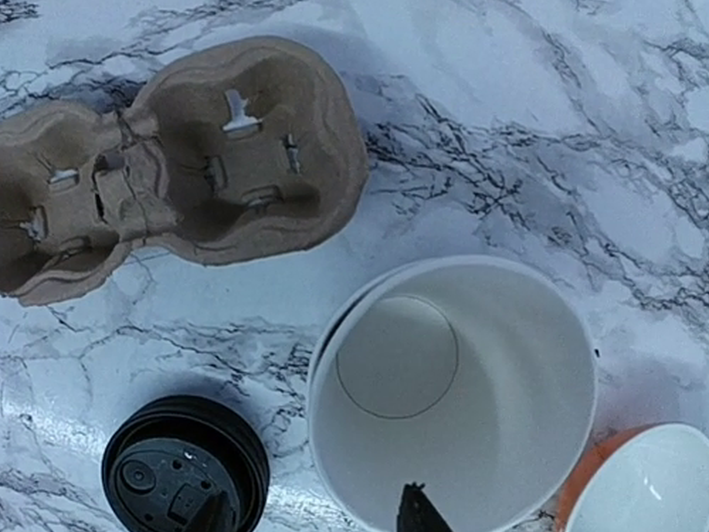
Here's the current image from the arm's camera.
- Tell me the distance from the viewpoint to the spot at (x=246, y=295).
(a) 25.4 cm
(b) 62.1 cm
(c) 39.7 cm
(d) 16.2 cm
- a
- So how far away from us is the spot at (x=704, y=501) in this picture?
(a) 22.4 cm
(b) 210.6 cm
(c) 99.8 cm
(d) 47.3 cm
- a
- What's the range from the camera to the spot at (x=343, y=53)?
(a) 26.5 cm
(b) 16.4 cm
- a
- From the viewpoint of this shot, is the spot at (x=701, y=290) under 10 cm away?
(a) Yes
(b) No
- b
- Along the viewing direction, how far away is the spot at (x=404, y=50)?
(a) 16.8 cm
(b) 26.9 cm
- b
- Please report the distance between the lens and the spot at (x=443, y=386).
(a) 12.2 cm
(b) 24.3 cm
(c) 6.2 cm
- b
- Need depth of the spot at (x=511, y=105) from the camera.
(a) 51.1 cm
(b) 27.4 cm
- b
